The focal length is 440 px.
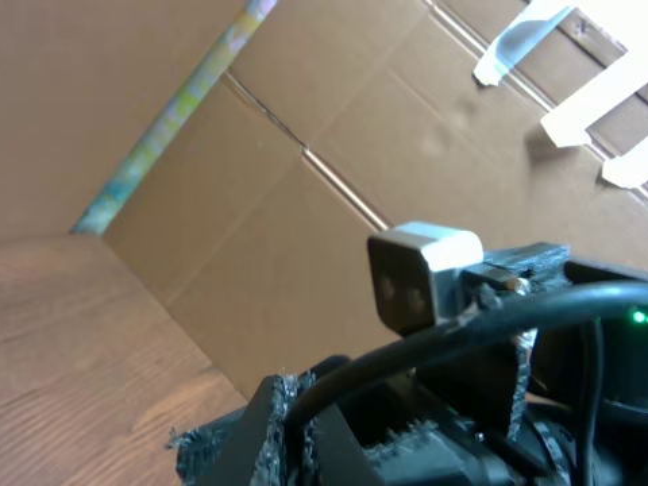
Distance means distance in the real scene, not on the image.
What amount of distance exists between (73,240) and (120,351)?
0.263 m

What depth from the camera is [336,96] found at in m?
0.753

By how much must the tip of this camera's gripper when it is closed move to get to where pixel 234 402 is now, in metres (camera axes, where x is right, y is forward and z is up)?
(-0.167, 0.737, -0.273)

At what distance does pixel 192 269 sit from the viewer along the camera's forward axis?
85.6 cm

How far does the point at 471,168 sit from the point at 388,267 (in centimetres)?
59.4

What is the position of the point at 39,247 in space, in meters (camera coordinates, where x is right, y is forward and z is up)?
(-0.508, 0.751, -0.009)

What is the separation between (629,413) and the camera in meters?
0.179

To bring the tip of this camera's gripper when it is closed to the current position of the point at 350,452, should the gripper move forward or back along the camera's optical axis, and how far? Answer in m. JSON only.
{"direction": "back", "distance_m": 0.032}

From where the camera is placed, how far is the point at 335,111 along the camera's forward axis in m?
0.756

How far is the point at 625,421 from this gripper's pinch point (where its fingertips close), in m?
0.157

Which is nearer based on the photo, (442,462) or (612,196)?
(442,462)

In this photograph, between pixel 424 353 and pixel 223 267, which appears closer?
pixel 424 353

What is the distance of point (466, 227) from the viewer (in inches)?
28.69

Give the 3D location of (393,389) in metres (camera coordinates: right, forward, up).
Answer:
(0.026, 0.170, -0.056)

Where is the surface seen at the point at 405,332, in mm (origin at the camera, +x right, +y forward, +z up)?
(32, 176, -36)

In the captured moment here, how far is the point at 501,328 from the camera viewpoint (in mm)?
74

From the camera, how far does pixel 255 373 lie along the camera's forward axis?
851 millimetres

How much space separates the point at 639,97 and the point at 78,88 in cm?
79.9

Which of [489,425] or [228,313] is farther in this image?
[228,313]

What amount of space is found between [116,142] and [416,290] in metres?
0.731

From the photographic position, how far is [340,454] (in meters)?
0.062

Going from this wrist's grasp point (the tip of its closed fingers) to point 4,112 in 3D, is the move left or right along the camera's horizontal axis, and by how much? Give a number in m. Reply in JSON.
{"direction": "left", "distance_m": 0.395}

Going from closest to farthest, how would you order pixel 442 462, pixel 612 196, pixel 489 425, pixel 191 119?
pixel 442 462 → pixel 489 425 → pixel 612 196 → pixel 191 119

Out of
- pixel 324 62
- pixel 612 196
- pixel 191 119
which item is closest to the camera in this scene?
pixel 612 196

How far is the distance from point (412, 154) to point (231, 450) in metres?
0.713

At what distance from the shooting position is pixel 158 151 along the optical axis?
83.4 centimetres

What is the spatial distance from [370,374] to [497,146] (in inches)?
27.55
